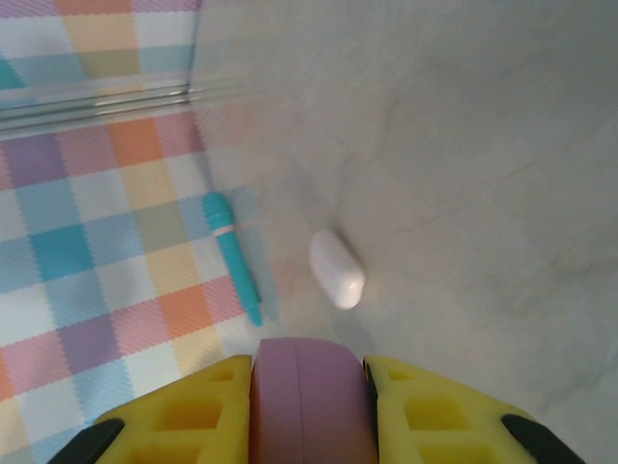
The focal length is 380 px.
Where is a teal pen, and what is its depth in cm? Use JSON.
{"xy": [231, 256], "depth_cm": 63.1}
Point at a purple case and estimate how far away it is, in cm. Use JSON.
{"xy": [309, 401], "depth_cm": 7.6}
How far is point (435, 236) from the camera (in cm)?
19.4
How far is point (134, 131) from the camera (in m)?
0.750
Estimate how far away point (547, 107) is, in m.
0.125
